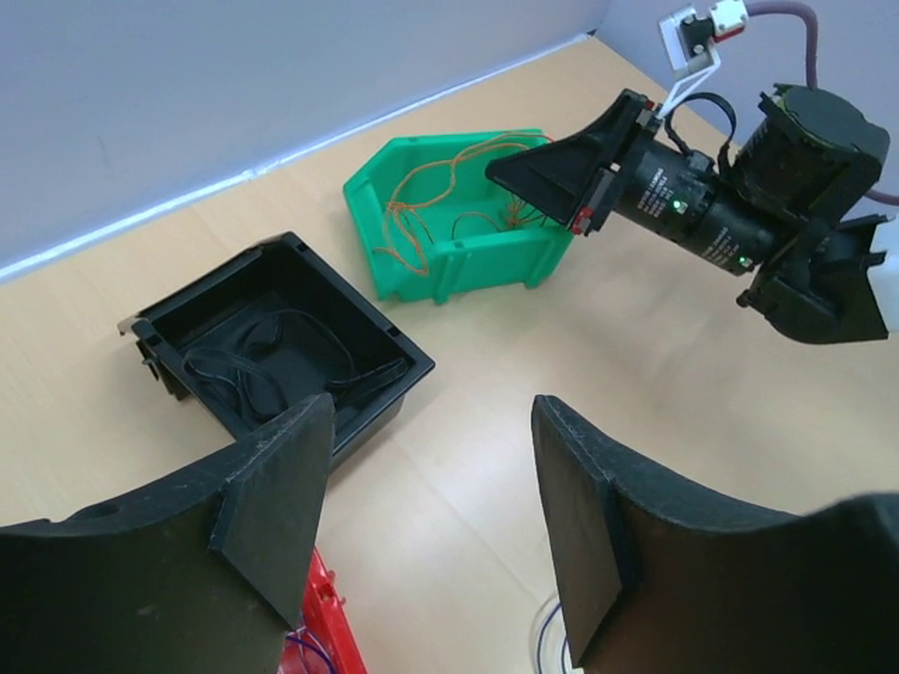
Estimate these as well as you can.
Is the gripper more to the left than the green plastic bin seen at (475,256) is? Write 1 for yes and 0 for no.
1
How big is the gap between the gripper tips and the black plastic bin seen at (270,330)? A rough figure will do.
30 cm
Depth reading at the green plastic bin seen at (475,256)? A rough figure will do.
43 cm
